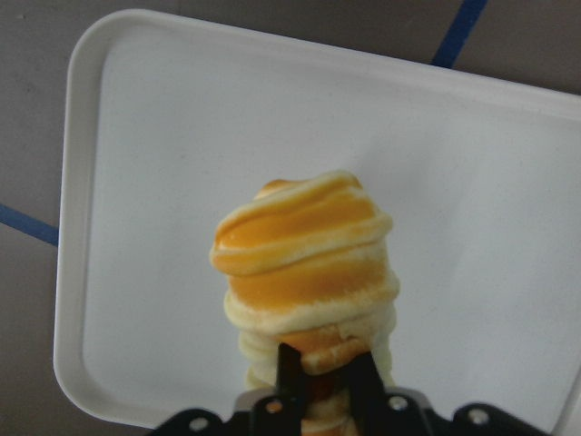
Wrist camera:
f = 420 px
What's the distance between the gripper's fingertips and the bread at <304, 262> in centimeters? 4.6cm
